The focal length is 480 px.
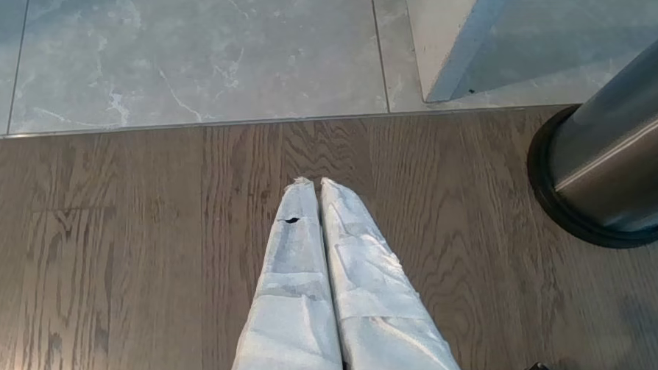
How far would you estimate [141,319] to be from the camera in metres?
0.62

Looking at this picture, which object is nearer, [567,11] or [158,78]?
[158,78]

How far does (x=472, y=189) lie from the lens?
751 mm

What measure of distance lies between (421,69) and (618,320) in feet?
1.53

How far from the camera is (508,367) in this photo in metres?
0.65

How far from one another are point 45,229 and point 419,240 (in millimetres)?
552

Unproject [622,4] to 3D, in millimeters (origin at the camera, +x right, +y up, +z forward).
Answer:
(504, 312, 914)

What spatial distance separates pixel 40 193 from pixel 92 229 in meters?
0.11

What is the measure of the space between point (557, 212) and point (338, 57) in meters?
0.42

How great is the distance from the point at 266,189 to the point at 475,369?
38.4cm

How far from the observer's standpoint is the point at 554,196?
72.9 cm

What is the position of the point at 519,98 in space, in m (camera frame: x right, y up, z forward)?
(0.305, 0.138, 0.822)

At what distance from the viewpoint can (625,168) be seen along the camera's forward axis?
61.1cm

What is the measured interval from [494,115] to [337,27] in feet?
0.98

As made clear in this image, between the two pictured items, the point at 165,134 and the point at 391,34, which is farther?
the point at 391,34

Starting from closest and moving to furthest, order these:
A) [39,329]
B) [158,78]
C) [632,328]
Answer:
1. [39,329]
2. [632,328]
3. [158,78]

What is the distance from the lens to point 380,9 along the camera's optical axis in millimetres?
875

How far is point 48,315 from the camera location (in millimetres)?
613

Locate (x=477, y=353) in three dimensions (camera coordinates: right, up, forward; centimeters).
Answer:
(19.9, -22.9, 65.6)

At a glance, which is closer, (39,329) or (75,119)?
(39,329)

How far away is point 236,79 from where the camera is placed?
2.605ft

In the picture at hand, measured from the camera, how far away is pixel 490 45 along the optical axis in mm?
854

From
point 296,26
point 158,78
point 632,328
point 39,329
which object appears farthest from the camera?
point 296,26
